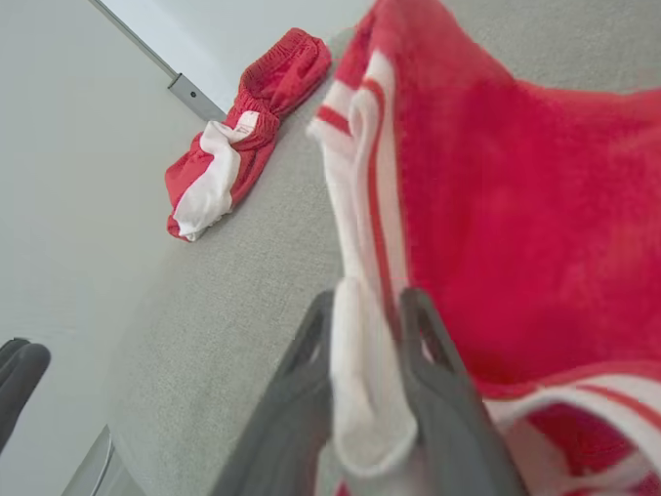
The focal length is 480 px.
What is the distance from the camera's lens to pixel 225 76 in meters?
1.10

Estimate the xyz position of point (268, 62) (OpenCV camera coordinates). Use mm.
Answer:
(-53, -165, 450)

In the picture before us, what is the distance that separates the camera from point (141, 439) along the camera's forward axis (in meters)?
0.32

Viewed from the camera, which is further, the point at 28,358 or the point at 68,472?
the point at 68,472

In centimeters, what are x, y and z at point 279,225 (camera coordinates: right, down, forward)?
(-3.2, -1.5, 32.4)

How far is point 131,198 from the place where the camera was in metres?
1.04

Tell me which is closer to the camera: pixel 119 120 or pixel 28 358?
pixel 28 358

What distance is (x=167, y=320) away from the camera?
1.297ft

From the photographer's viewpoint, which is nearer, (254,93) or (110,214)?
(254,93)

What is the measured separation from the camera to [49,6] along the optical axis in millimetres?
964

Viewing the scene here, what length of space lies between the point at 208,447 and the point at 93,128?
905mm

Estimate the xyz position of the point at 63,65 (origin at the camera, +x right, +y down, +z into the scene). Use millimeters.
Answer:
(-491, -337, 977)

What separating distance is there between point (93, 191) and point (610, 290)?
103.2cm

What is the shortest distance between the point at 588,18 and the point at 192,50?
3.332 feet

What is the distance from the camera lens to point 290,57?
452 millimetres

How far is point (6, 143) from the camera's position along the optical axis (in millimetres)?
925

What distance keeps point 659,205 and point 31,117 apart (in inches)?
41.53

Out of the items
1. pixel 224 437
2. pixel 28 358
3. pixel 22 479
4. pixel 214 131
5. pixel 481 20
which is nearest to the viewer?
pixel 28 358

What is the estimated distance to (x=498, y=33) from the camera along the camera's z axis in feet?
0.86

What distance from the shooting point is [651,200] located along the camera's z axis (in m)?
0.13

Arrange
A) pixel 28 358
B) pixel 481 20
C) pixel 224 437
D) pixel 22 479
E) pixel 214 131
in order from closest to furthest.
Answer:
pixel 28 358 < pixel 224 437 < pixel 481 20 < pixel 214 131 < pixel 22 479

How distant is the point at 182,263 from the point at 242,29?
2.104 ft

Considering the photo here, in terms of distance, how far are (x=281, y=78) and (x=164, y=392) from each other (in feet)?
0.93
